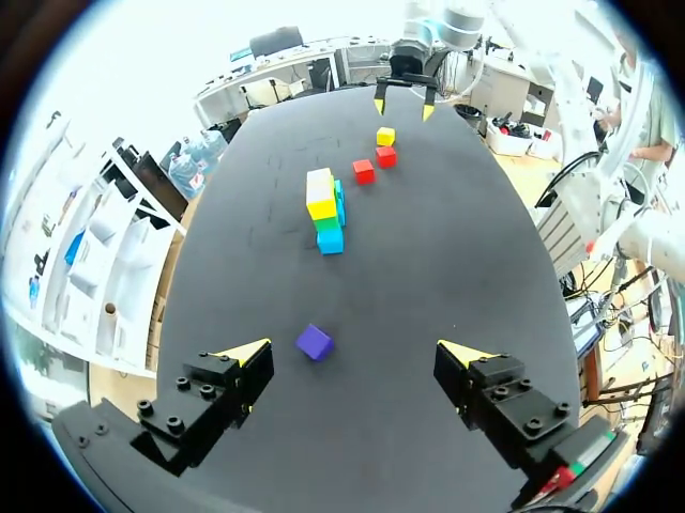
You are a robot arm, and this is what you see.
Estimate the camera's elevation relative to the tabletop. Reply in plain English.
The camera is 27.1 centimeters above the tabletop.
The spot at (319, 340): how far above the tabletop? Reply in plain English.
Measured up from the tabletop, the spot at (319, 340) is at 2.8 centimeters.
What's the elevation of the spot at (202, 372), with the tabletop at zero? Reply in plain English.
Measured up from the tabletop, the spot at (202, 372) is at 20.7 centimeters.
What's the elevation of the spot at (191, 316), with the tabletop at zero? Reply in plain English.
Measured up from the tabletop, the spot at (191, 316) is at 0.0 centimeters.
